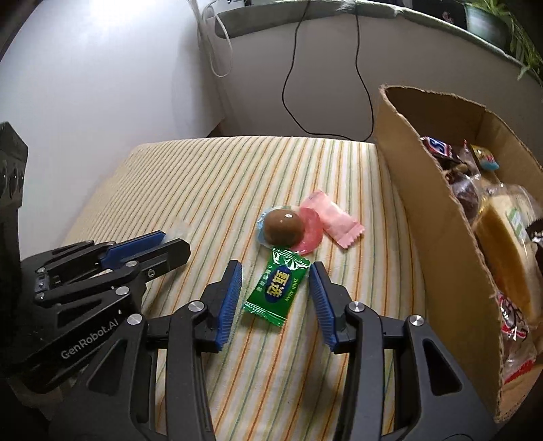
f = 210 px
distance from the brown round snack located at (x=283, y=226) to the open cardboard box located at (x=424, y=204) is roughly 90 mm
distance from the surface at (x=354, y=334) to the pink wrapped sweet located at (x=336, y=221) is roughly 84 mm
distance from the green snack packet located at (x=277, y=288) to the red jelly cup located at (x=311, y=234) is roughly 41 mm
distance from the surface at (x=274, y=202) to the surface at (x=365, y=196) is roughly 73 mm
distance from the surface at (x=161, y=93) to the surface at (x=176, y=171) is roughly 270 mm
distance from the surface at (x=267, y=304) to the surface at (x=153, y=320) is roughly 62 mm
